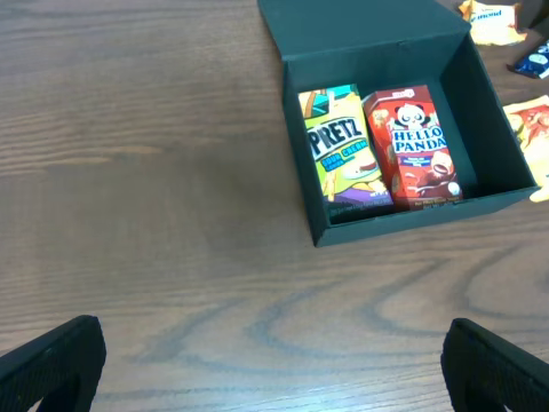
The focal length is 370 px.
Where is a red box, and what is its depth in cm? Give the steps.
Position in the image: (416, 164)
Edge pixels: (379, 158), (443, 138)
Apparent size = sqrt((443 - 379)^2 + (158 - 138)^2) = 67 px
Physical size: about 6.7 cm
Depth = focal length * physical size / apparent size = 370 * 6.7 / 67 = 37.0 cm
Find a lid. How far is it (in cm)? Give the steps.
Position in the image: (317, 26)
Edge pixels: (270, 30), (468, 30)
Apparent size = 468 - 270 = 198 px
Physical size: about 20.8 cm
Depth = focal length * physical size / apparent size = 370 * 20.8 / 198 = 38.9 cm
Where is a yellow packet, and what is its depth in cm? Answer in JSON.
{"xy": [531, 115], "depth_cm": 41.5}
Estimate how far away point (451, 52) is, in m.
0.406
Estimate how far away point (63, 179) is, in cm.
42.1
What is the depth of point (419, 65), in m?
0.420
